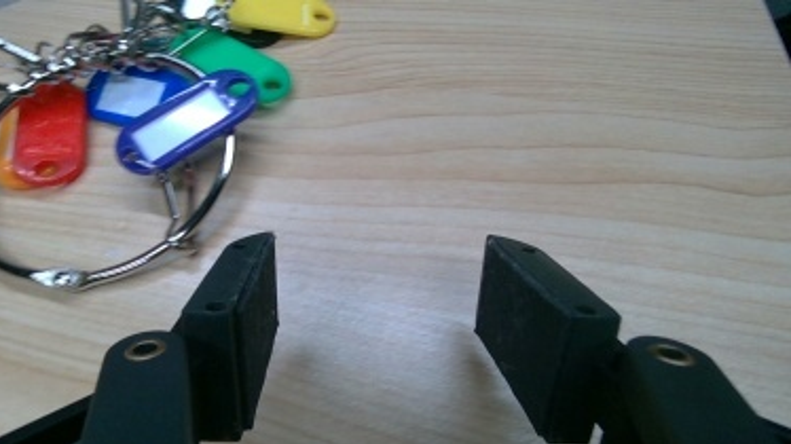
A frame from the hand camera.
[request] Which half of the picture (left or right) would you mask so that the red tag at column 51, row 130 stays visible?
[A] left [B] right
[reply] B
[request] Suppose this photo were printed on window glass so it reads correctly from indoors. Seen from outdoors, is the yellow tag at column 309, row 22 to the right or left of the red tag at column 51, row 130?
[A] left [B] right
[reply] A
